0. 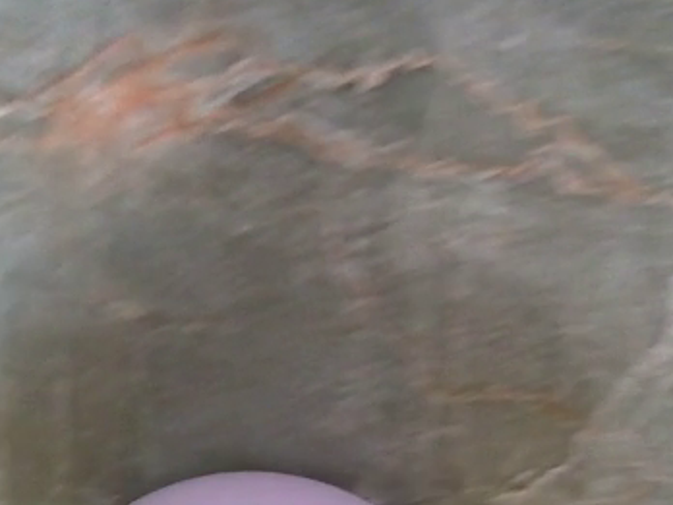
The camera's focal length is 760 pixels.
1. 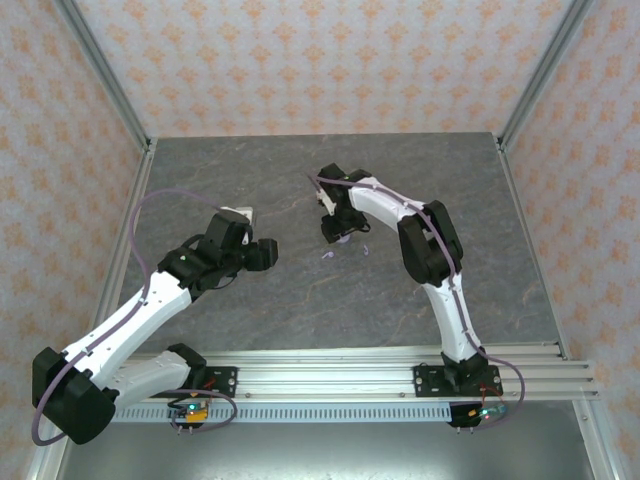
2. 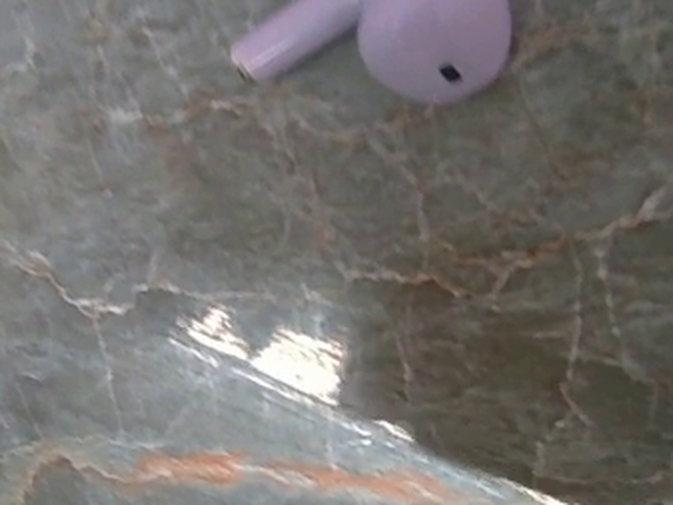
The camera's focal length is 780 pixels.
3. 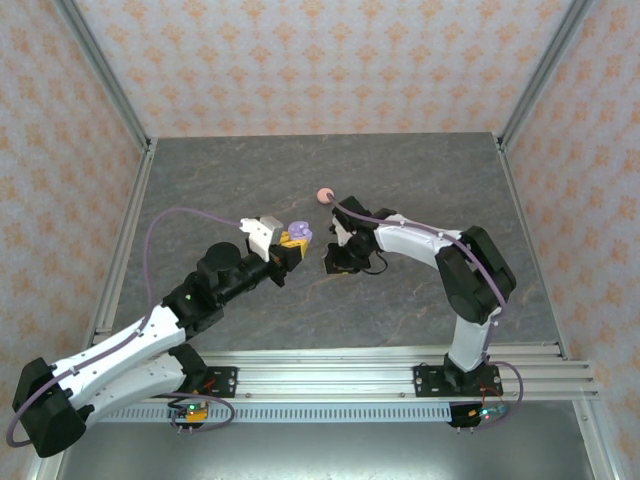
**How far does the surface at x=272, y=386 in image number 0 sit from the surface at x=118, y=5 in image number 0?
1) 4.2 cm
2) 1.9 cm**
1

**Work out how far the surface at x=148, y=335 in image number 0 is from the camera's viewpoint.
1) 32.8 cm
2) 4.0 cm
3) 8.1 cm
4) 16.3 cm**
3

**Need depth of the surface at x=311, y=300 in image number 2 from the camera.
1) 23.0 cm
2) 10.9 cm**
2

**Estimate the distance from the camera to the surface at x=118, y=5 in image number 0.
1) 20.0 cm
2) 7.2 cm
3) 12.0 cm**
2

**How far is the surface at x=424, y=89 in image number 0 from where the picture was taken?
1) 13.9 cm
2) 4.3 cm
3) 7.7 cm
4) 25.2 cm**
3

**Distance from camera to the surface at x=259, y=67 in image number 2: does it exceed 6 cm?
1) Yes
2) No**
1

